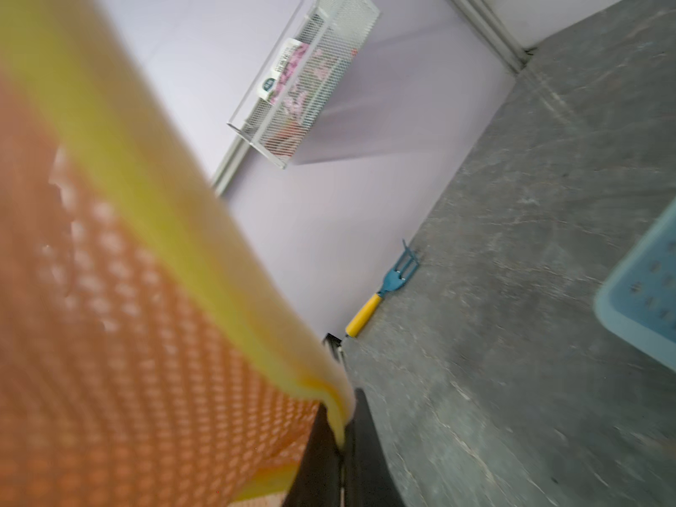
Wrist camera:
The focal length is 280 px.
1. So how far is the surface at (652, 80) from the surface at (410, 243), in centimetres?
37.2 centimetres
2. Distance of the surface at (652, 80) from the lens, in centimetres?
29.9 centimetres
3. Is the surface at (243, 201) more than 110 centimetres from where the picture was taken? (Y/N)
N
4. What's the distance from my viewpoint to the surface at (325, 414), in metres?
0.084 metres
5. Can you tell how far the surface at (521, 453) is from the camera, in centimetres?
24.4 centimetres
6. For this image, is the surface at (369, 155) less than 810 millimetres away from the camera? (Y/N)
Y
